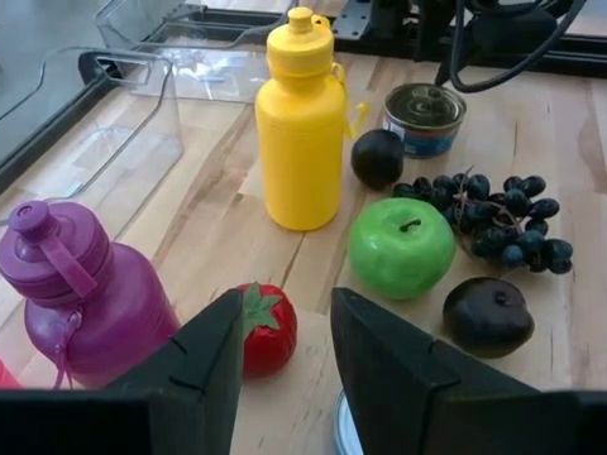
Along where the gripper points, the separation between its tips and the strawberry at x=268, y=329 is 0.14m.
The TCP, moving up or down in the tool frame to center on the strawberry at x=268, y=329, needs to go 0.10m down.
